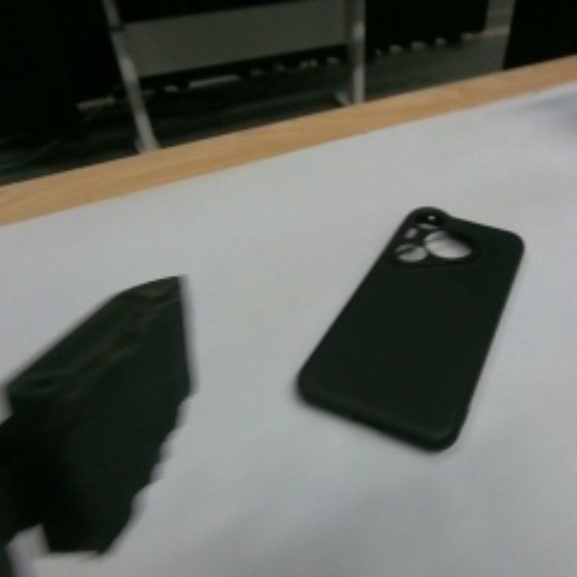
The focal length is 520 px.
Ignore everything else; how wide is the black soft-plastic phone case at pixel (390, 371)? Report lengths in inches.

Around 2.9 in across.

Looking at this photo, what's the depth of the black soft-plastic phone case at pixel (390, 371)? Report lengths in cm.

24.5 cm, roughly.

